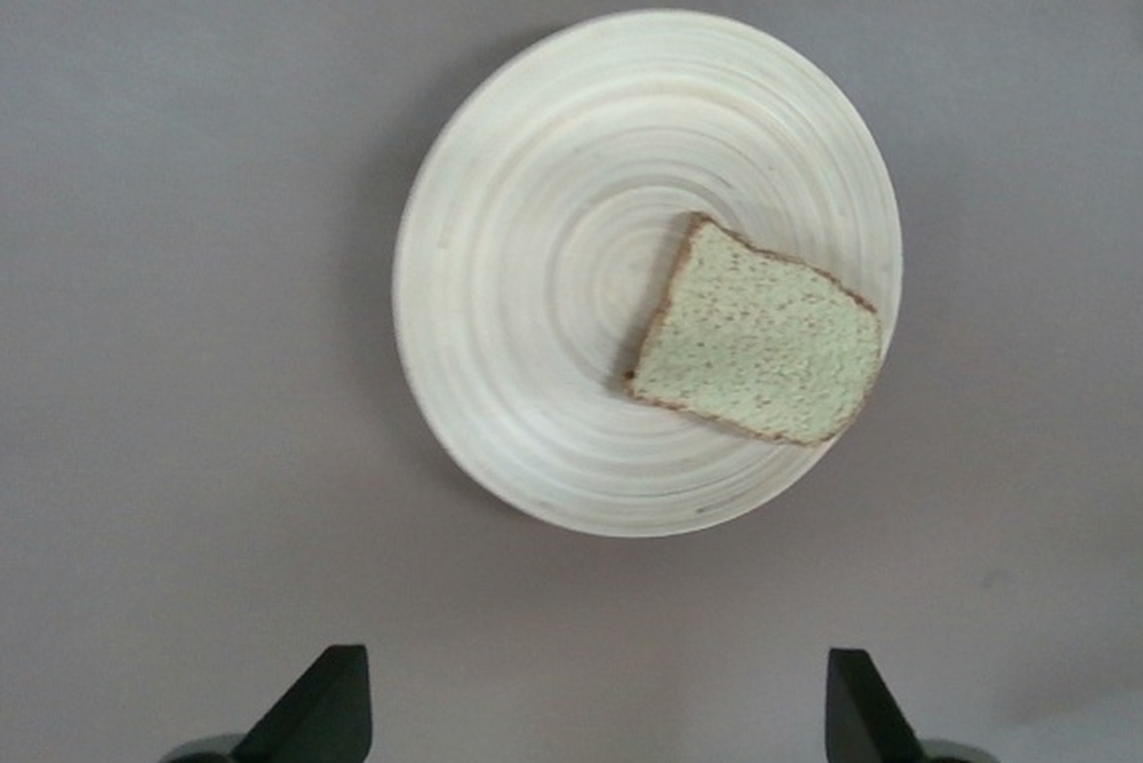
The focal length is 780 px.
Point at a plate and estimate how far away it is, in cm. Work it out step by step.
Location: (541, 295)
Endpoints: (500, 499), (787, 48)
Apparent span = sqrt((787 - 500)^2 + (499 - 48)^2) = 535 px
Actual span: about 29.7 cm
Distance from the camera = focal length * actual span / apparent span = 780 * 29.7 / 535 = 43.3 cm
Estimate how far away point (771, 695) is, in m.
0.623
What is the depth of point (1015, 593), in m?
0.677
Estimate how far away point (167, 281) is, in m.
0.394
